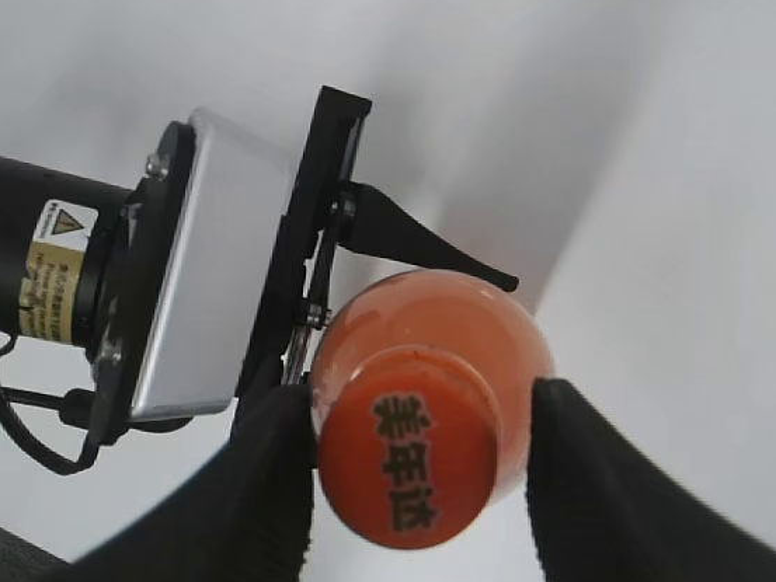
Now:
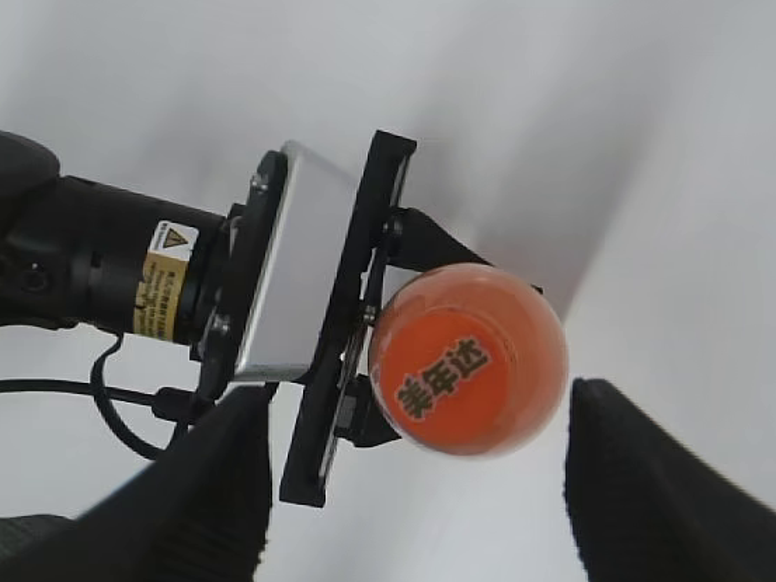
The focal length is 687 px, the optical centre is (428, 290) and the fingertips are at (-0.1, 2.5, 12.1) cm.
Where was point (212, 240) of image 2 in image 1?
[114, 225]
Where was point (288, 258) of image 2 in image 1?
[198, 267]
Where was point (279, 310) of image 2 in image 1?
[188, 336]
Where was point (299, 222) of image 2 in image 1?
[211, 220]
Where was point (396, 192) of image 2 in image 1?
[347, 162]
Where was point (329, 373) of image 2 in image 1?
[267, 379]
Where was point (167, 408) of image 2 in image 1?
[80, 414]
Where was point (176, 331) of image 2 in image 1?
[74, 334]
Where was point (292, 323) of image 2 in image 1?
[206, 350]
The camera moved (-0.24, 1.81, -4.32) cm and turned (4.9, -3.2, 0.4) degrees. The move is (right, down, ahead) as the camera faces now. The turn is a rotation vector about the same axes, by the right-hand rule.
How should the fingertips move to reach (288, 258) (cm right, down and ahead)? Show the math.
Match in image 1: (198, 267)
Lens distortion: small
Corrected for the turn = (198, 267) rotated by (-4.9, 3.2, -0.4) degrees = (240, 327)
Shift in y = 327 - 258 = 69 px
Pixels from centre = 327 - 290 = 37 px
Depth = (focal length * move down - pixels from centre * move ahead) / shift = (687 * 1.81 - 37 * (-4.32)) / 69 = (1243.47 - (-159.84)) / 69 = 1403.31 / 69 = 20.3 cm
Right of the camera = (x - centre x) * depth / focal length = (288 - 428) * 20.3 / 687 = -4.1 cm
Down from the camera = (y - centre y) * depth / focal length = (258 - 290) * 20.3 / 687 = -0.9 cm
Offset = (right, down, depth) - fingertips = (-4.1, -0.9, 20.3) - (-0.1, 2.5, 12.1) = (-4.0, -3.4, 8.2) cm
Between the fingers? no
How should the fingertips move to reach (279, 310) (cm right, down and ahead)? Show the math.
Match in image 1: (188, 336)
Lens distortion: small
Corrected for the turn = (188, 336) rotated by (-4.9, 3.2, -0.4) degrees = (229, 396)
Shift in y = 396 - 310 = 86 px
Pixels from centre = 396 - 290 = 106 px
Depth = (focal length * move down - pixels from centre * move ahead) / shift = (687 * 1.81 - 106 * (-4.32)) / 86 = (1243.47 - (-457.92)) / 86 = 1701.39 / 86 = 19.8 cm
Right of the camera = (x - centre x) * depth / focal length = (279 - 428) * 19.8 / 687 = -4.3 cm
Down from the camera = (y - centre y) * depth / focal length = (310 - 290) * 19.8 / 687 = 0.6 cm
Offset = (right, down, depth) - fingertips = (-4.3, 0.6, 19.8) - (-0.1, 2.5, 12.1) = (-4.2, -1.9, 7.7) cm
Between the fingers? no
